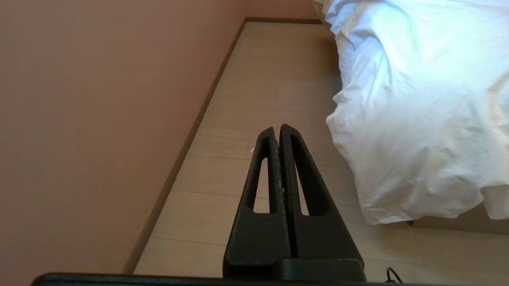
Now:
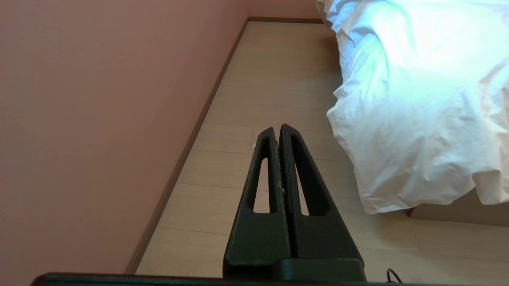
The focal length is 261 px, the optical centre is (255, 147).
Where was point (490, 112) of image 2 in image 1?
[499, 123]
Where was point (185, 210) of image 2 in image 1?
[180, 219]
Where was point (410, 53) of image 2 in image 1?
[413, 59]
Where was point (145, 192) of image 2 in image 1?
[138, 201]
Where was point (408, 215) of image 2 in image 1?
[411, 224]
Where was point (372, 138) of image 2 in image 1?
[373, 147]
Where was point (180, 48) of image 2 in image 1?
[174, 51]
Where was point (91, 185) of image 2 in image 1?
[78, 199]
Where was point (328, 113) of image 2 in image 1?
[327, 119]
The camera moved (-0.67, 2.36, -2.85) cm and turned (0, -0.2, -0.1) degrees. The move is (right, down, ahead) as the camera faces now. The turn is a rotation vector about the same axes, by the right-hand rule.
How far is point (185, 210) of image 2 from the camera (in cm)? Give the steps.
In image 1: (180, 219)
Lens distortion: small
Corrected for the turn = (180, 219) rotated by (0, 0.2, 0.1) degrees = (181, 219)
Parallax in y = 219 − 210 = 9 px, too small to triangulate
Depth by eye ≈ 90.8 cm
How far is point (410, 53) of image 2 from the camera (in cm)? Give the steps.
In image 1: (413, 59)
Lens distortion: small
Corrected for the turn = (413, 59) rotated by (0, 0.2, 0.1) degrees = (414, 59)
Parallax in y = 59 − 53 = 6 px, too small to triangulate
Depth by eye ≈ 59.9 cm
